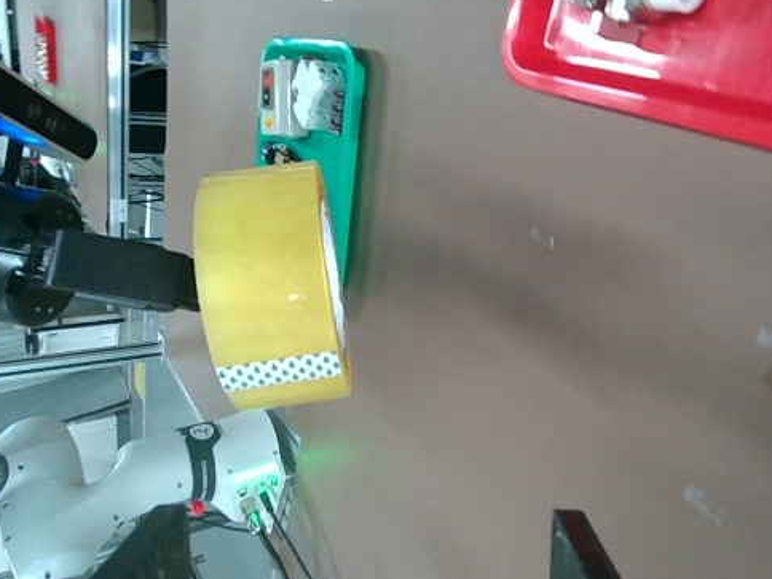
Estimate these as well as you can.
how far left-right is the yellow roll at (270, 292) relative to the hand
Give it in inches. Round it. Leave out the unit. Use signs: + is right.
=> -2
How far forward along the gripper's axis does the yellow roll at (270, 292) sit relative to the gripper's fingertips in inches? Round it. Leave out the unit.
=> 5
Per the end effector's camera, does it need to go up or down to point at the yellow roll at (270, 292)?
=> up
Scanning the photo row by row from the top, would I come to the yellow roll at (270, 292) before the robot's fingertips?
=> yes
